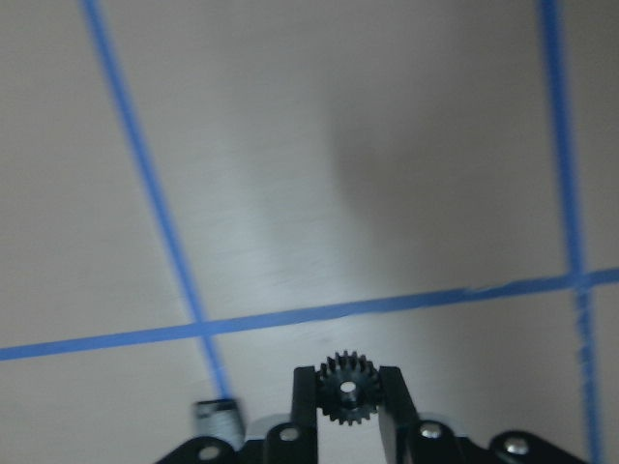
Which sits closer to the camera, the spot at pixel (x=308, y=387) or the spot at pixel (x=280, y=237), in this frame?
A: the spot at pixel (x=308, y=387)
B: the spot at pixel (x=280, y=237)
A
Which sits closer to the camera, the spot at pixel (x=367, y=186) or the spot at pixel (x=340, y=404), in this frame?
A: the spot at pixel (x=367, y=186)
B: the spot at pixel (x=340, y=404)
B
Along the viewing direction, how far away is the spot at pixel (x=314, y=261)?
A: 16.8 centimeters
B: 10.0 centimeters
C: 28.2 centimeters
C
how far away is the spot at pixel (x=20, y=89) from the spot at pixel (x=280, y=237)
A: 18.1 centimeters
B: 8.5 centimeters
A
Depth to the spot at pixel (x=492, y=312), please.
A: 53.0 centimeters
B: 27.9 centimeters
B
